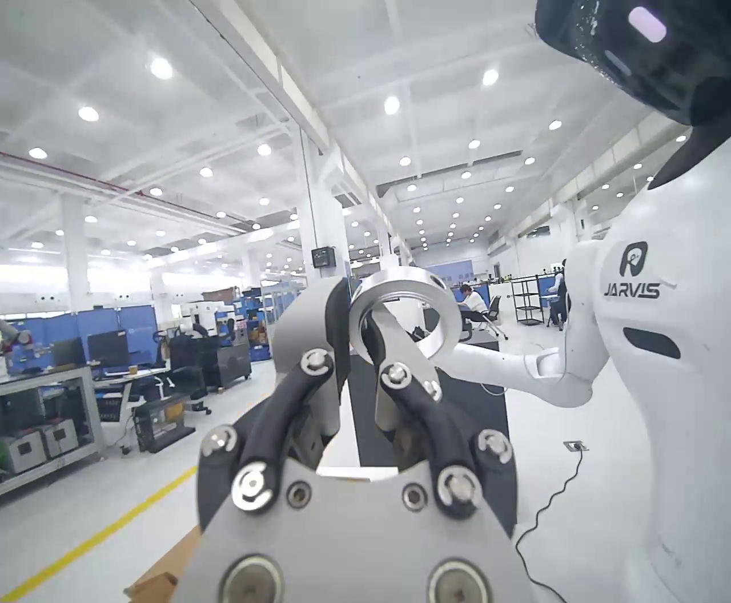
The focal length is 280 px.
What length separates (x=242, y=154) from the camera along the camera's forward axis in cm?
508.0

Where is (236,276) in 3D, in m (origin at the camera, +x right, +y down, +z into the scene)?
(-3.262, -0.790, 7.412)

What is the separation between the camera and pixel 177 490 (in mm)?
1857

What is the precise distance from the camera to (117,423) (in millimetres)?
2678

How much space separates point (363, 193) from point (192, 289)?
16.410 ft

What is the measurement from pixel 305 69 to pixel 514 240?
6263mm

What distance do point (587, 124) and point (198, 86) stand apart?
7.280 m

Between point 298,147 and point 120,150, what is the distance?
3.009 metres

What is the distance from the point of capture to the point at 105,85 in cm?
324.6

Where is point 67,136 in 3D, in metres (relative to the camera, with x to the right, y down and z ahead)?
(-4.500, -2.631, 3.817)

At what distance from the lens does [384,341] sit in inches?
4.09

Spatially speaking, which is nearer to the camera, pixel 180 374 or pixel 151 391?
pixel 151 391

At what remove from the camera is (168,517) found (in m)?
1.579

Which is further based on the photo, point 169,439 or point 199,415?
point 199,415

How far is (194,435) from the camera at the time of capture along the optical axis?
9.105 feet

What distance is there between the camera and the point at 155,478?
80.05 inches

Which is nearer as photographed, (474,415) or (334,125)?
(474,415)
